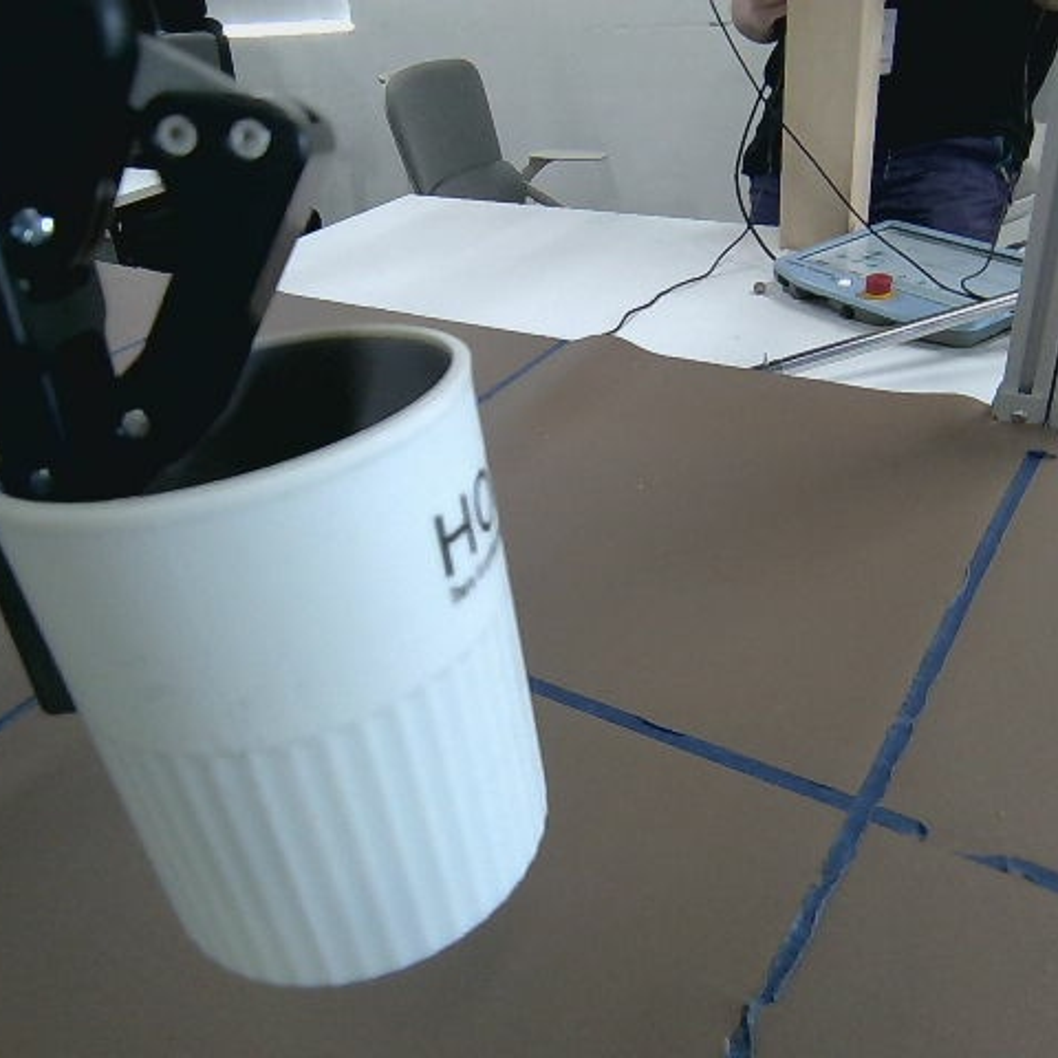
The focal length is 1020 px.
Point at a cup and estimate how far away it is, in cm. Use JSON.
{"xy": [283, 640], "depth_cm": 16.1}
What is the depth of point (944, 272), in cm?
115.8
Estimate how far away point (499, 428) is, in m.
0.775
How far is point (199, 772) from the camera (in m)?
0.172
